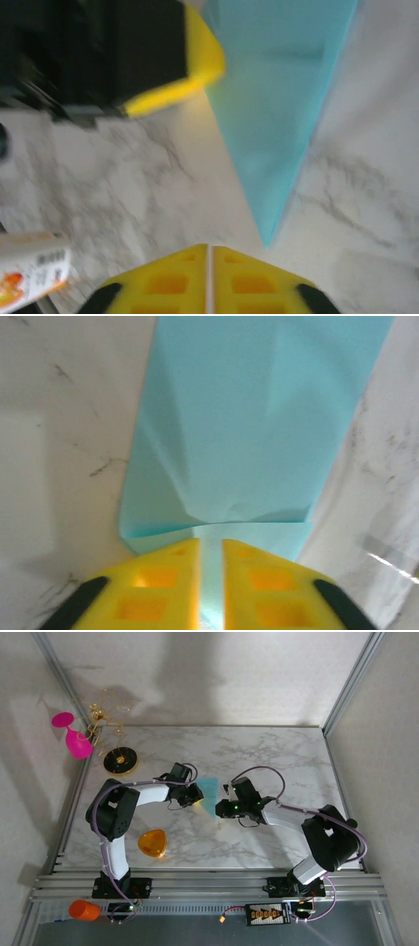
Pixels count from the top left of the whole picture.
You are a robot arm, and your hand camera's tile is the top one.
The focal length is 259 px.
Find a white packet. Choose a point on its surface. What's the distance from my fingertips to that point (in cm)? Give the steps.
Where the fingertips would meet: pixel (211, 258), depth ≈ 9.3 cm
White packet: pixel (29, 271), depth ≈ 23.1 cm
Forward = object depth − fingertip depth = 23.1 − 9.3 = 13.8 cm
Right of the fingertips ≈ -16.3 cm
Down from the fingertips ≈ 6.6 cm
Straight-line distance = √(forward² + right² + down²) = √(13.8² + (-16.3)² + 6.6²) = 22.4 cm
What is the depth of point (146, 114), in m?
0.20
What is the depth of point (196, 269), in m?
0.07
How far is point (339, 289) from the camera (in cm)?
11.8
